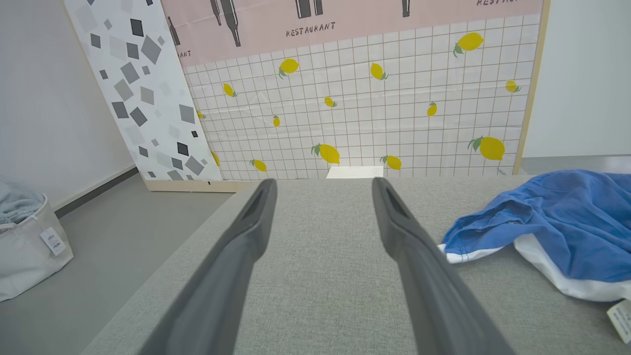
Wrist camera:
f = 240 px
### Sweeping sideways from the photo's centre, which direction gets you to the edge without ever passing the garment at x=562, y=215, left or right?
left

### Suppose a fan blew on the garment at x=562, y=215 from the side that faces the centre of the picture. Which way would it get pushed, right or left?
right

